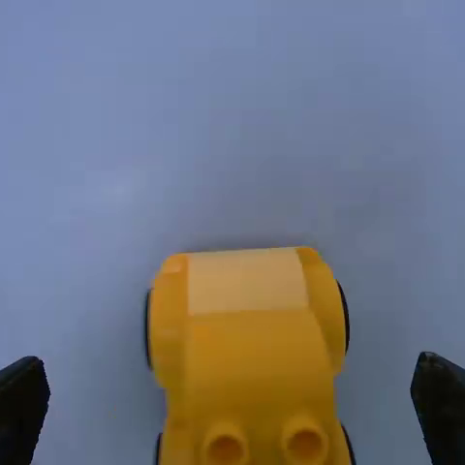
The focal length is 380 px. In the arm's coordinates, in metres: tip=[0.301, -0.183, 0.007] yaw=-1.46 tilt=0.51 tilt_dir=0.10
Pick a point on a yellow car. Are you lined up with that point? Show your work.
Yellow car: pixel (273, 396)
Going straight down, the gripper lands at: (228, 376)
Gap right in the image: about 0.010 m
Gap up in the image: about -0.002 m
Image right, in the arm's axes = (cos(yaw), sin(yaw)) = (cos(-1.46), sin(-1.46)) = (0.111, -0.994)
Image up, in the arm's axes = (-sin(yaw), cos(yaw)) = (0.994, 0.111)
Move = gap right * image right + gap up * image up = 0.010 * (0.111, -0.994) + (-0.002) * (0.994, 0.111) = (-0.001, -0.010) m
Goal = tip + move = (0.301, -0.183) + (-0.001, -0.010) = (0.300, -0.193) m
Distance to move = sqrt((-0.001)^2 + (-0.010)^2) = 0.010 m
Lined up (within 0.02 m)? 0.010 < 0.02, so yes
